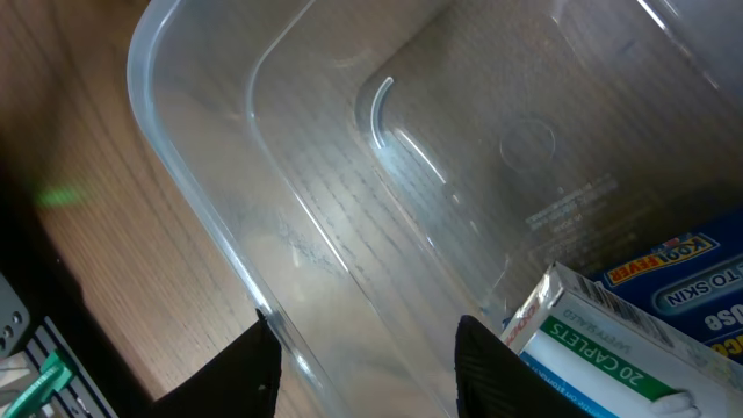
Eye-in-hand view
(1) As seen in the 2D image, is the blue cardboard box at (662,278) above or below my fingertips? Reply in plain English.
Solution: In the 2D image, the blue cardboard box at (662,278) is above the fingertips.
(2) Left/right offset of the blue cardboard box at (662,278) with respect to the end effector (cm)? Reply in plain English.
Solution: The TCP must translate sideways to align with the blue cardboard box at (662,278), by 9cm right.
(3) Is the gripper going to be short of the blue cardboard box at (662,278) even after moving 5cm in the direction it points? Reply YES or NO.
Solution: NO
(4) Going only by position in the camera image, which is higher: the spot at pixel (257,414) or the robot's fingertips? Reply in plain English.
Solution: The robot's fingertips are higher in the camera image.
